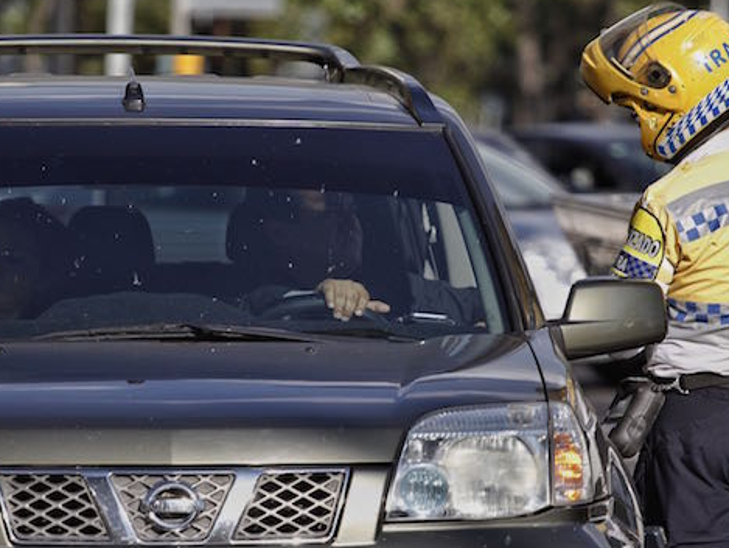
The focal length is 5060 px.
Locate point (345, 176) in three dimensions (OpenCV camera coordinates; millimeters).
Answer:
(-42, -217, 11313)

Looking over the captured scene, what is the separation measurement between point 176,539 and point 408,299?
79.0 inches

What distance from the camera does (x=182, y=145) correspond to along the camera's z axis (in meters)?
11.3

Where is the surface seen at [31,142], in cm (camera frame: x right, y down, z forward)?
(-74, -29, 1122)

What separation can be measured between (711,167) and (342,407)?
1944mm

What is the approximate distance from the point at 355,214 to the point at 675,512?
994mm

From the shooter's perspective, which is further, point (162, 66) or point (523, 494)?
point (162, 66)

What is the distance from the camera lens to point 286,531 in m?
9.00

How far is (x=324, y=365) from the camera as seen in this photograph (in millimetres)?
9799

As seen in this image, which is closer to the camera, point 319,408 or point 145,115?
point 319,408

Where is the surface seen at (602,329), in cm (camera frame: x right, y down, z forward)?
(50, 11, 1054)

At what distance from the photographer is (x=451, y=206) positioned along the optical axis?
37.2ft

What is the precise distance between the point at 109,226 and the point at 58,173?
0.74 feet

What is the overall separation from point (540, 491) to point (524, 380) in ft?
1.32

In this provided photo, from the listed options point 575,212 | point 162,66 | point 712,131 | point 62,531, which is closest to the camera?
point 62,531

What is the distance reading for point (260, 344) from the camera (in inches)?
399

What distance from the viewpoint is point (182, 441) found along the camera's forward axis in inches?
355

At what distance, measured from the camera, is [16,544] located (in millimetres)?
8875

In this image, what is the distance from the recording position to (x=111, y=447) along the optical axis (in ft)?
29.5

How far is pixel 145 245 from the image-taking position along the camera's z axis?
1105 cm

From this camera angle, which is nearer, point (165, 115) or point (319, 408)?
point (319, 408)

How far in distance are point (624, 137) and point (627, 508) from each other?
35340mm

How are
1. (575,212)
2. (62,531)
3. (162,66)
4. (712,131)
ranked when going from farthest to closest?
(162,66) → (575,212) → (712,131) → (62,531)
